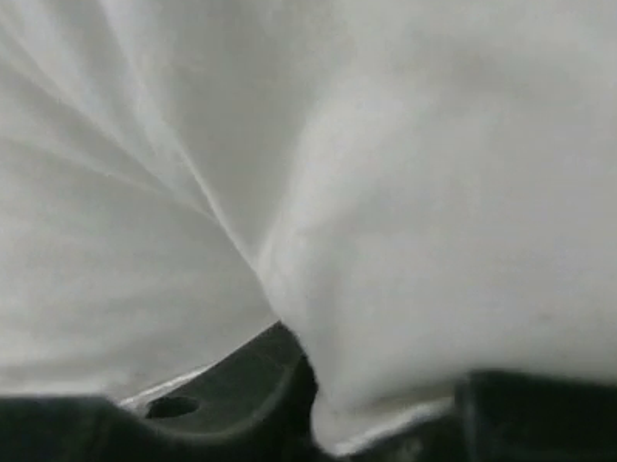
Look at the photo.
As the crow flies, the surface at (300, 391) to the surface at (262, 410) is 1.2 cm.
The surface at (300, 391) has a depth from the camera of 8.2 cm.
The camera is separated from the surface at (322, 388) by 9.0 cm.
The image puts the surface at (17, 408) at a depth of 3.6 cm.
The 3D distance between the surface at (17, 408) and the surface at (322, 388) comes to 5.8 cm.
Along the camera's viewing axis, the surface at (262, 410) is 7.1 cm out.
